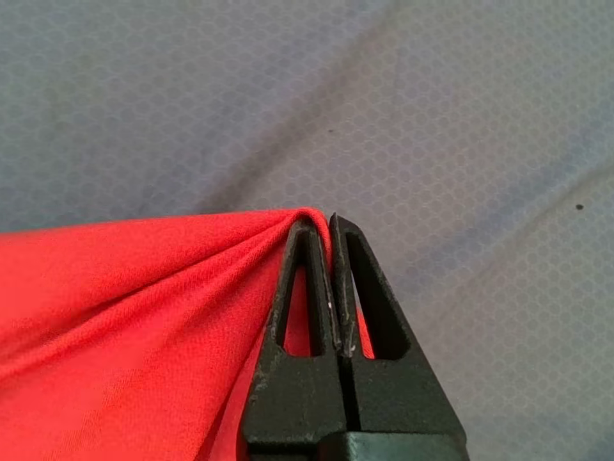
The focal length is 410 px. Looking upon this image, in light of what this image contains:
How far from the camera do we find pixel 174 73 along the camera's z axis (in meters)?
0.192

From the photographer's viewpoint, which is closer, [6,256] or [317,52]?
[6,256]

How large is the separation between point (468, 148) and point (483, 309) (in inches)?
3.39

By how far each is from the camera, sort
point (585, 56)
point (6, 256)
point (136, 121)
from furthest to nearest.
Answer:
point (585, 56), point (136, 121), point (6, 256)

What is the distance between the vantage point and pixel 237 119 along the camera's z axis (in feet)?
0.647

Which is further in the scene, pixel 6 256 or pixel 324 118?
pixel 324 118

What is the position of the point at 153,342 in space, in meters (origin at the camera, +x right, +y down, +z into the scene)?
(-0.054, 0.040, 0.143)

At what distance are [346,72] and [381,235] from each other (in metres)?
0.087

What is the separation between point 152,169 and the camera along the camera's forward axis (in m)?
0.184

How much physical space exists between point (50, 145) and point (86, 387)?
105mm

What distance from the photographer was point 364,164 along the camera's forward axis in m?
0.213

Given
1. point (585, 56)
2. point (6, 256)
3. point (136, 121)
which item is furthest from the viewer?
point (585, 56)

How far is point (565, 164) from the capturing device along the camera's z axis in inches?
9.44

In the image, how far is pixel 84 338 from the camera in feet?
0.461

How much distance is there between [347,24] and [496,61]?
0.090m

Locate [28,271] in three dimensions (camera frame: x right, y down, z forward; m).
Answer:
(-0.099, 0.014, 0.140)

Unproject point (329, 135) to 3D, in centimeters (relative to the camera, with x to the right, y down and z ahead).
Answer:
(1.1, -4.8, 21.0)

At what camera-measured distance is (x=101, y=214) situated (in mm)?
177

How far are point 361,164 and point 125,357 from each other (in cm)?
14.0

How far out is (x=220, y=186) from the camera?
7.55 inches

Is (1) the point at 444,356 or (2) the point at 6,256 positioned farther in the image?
(1) the point at 444,356

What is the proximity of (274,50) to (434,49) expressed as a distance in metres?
0.091

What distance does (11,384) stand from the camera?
0.137m
